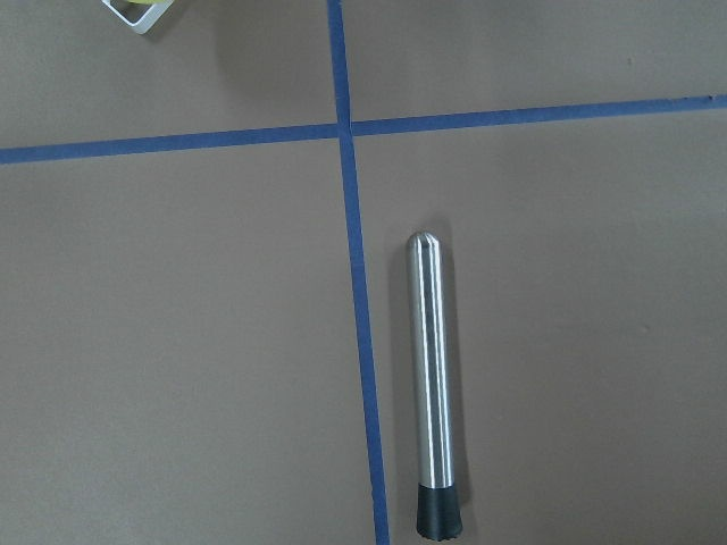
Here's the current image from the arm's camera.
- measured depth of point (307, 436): 370 mm.
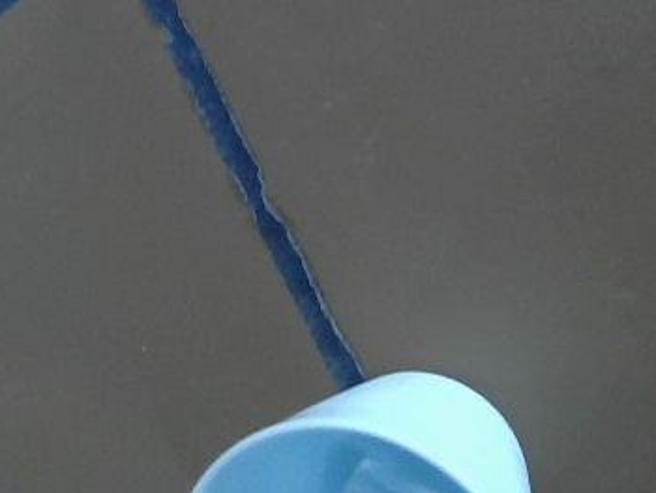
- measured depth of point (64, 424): 293 mm.
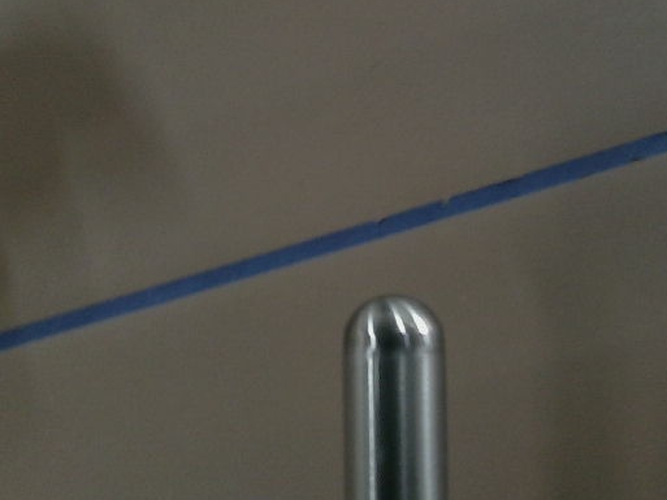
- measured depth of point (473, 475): 253 mm.
